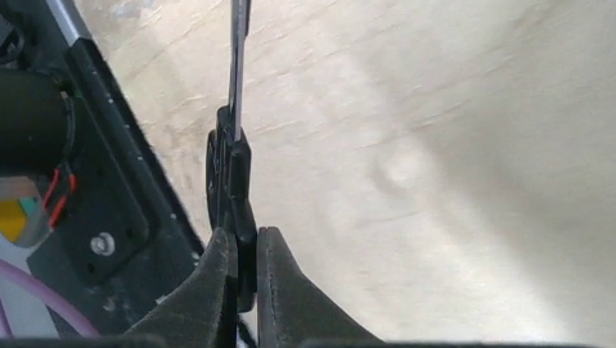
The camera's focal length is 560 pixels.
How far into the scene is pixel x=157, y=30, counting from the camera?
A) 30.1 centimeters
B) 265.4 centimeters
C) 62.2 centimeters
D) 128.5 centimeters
A
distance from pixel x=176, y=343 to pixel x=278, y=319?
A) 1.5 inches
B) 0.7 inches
B
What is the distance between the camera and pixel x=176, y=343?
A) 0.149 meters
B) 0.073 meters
B
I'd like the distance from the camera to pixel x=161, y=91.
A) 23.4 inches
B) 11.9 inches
B
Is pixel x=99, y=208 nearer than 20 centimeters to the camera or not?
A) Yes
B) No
B
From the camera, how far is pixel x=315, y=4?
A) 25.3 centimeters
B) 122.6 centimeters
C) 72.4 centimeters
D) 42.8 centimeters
A
